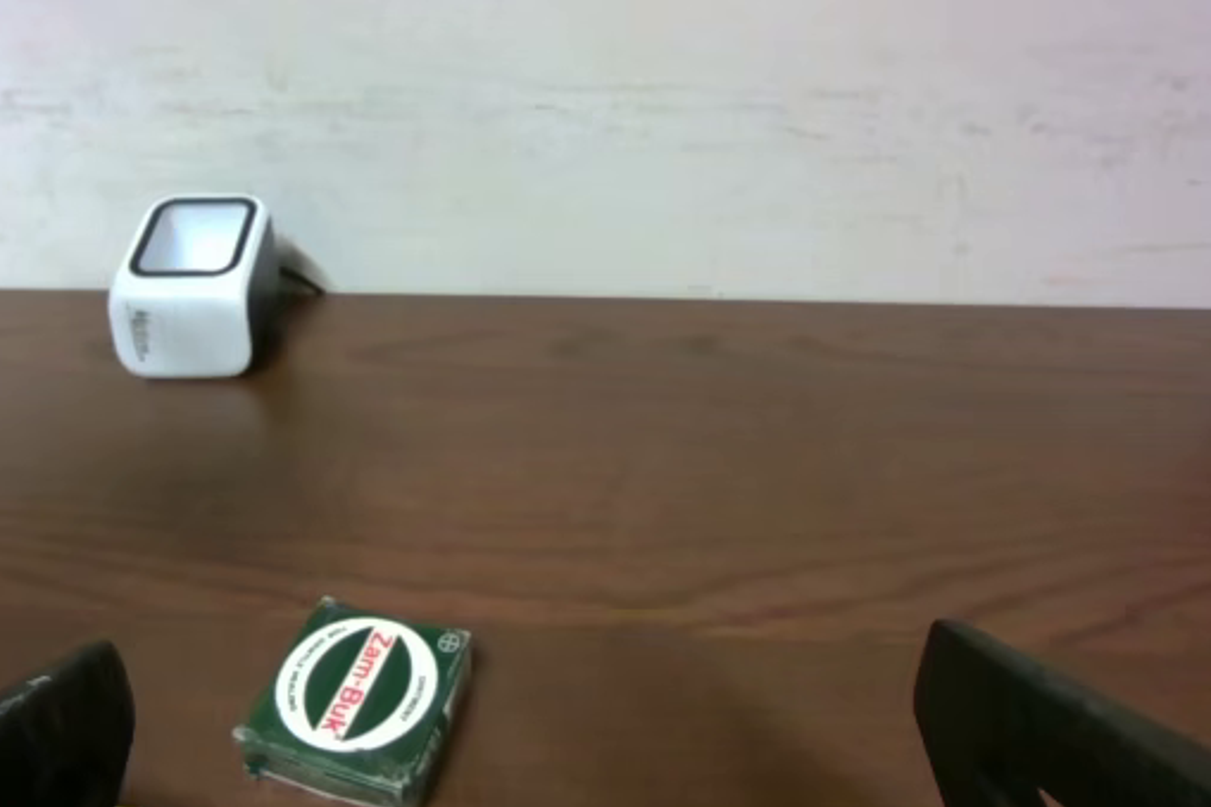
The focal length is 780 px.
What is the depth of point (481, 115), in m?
0.537
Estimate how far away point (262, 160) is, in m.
0.565
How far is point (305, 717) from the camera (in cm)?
25.4
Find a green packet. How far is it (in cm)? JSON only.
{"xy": [343, 729], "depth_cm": 25.1}
